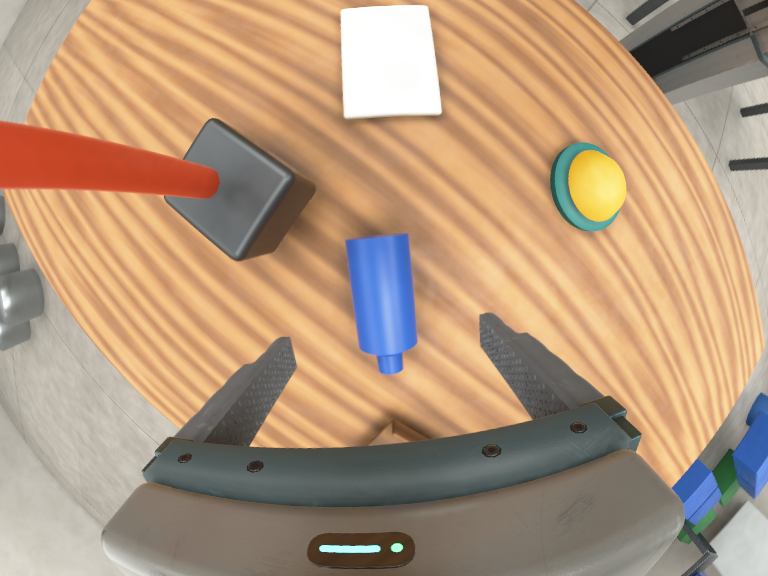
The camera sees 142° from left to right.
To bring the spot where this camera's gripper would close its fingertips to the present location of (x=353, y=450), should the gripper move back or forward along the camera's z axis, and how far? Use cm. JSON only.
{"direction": "back", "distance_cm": 13.5}

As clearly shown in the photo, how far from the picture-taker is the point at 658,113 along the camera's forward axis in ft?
1.041

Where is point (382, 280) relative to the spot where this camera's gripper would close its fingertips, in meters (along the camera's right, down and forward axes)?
(-0.003, -0.044, 0.106)

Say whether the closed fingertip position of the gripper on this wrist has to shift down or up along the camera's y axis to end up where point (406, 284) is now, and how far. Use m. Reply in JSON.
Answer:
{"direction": "up", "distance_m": 0.041}

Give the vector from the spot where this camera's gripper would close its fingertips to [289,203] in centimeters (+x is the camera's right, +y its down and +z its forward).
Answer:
(-9.1, -11.7, 7.3)

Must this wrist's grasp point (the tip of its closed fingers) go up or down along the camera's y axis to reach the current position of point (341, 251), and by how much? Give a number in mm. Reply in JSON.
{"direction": "up", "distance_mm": 82}

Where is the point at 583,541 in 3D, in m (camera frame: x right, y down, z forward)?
(0.034, 0.043, 0.032)

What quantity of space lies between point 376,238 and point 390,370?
155 mm

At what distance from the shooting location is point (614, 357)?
402mm

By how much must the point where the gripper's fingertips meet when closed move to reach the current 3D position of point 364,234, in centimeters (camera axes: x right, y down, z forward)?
(-2.5, -10.2, 16.5)

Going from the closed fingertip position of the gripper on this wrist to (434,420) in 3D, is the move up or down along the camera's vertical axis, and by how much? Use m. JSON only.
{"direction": "down", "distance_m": 0.157}

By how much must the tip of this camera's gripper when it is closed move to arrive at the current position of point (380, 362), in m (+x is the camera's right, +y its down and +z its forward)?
(-0.005, 0.051, 0.151)

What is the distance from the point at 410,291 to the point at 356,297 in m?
0.058

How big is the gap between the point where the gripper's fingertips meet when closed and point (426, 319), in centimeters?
19.3

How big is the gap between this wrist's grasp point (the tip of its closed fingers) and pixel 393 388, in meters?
0.230

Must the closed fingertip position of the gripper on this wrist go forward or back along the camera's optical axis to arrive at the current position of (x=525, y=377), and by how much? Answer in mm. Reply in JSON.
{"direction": "back", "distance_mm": 82}

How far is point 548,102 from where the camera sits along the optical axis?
0.329m

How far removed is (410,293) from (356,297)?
0.058 m

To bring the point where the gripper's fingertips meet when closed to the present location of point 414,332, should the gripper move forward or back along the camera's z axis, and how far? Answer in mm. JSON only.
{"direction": "forward", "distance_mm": 137}

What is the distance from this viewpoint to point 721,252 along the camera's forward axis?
0.360 metres
